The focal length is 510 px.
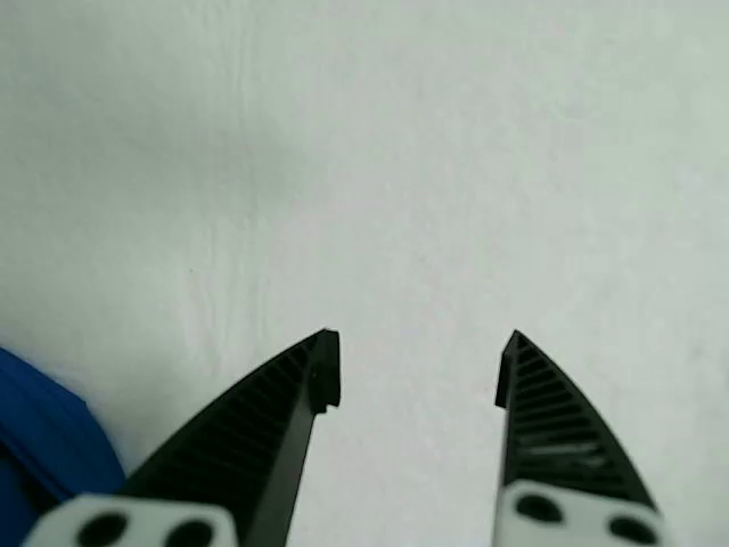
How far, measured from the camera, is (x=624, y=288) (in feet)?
0.689

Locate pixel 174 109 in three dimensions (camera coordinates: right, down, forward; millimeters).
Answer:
(-74, -63, 200)

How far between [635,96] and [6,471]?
276mm

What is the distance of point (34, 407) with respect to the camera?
8.05 inches

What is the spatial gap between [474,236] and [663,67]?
9.4 centimetres

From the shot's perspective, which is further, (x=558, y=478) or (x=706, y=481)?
(x=706, y=481)

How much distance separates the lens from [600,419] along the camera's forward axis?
9.4 centimetres

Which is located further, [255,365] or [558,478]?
[255,365]

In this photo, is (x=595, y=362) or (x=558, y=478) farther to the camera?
(x=595, y=362)

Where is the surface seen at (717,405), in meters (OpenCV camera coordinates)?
(0.150, 0.056, 0.218)

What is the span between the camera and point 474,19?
19.3 cm

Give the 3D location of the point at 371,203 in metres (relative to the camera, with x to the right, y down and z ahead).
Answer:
(0.003, -0.028, 0.206)

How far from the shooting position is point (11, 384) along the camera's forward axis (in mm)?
205

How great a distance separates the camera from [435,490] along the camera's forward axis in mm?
227

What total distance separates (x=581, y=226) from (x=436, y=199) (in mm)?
59

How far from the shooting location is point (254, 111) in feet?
0.656

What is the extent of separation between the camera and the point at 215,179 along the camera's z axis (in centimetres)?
20.5

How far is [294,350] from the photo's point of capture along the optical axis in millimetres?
120

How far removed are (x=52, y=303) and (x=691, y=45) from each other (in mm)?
272

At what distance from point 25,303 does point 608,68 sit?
0.251m

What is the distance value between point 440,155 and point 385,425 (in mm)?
115
